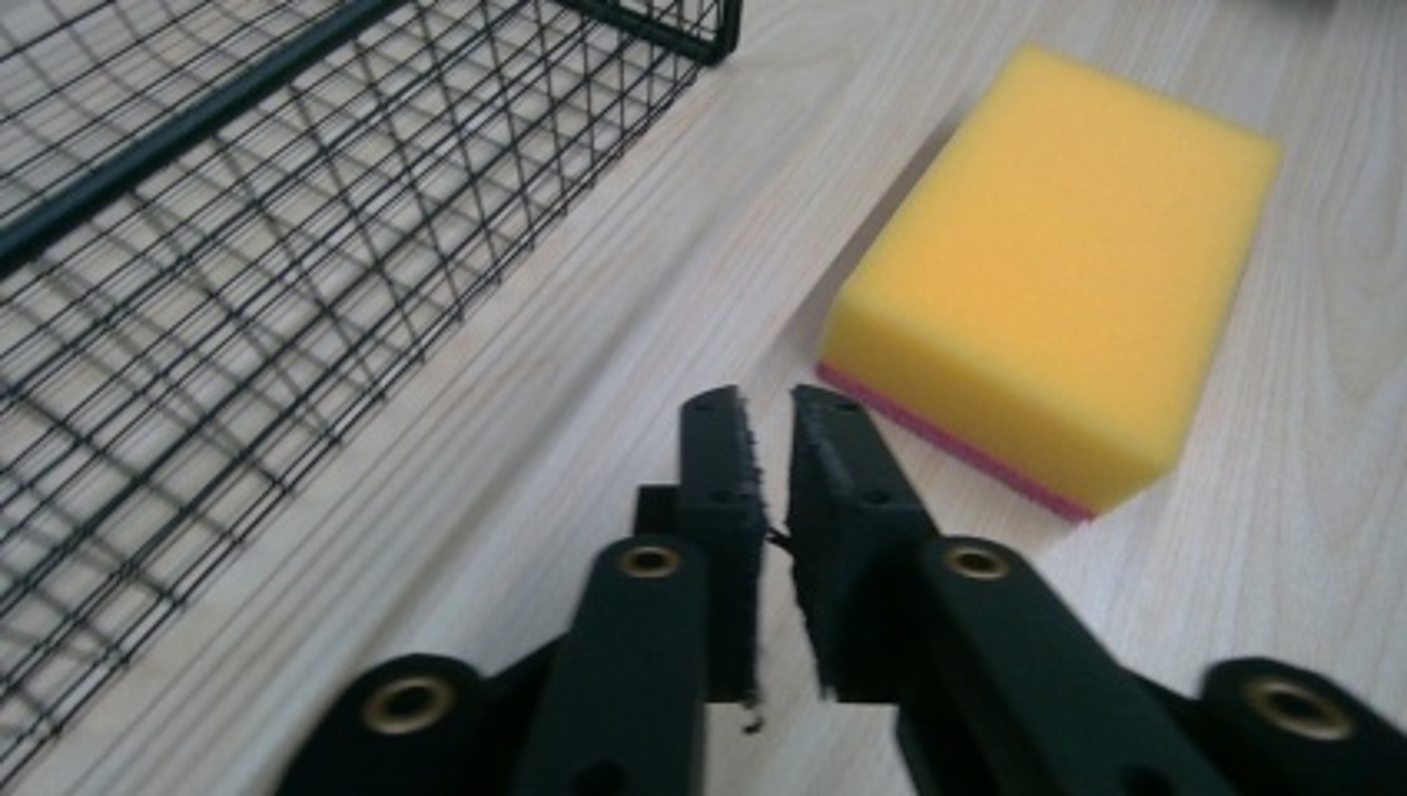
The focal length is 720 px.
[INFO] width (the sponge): 2.7 inches.
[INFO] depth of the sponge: 5.9 inches.
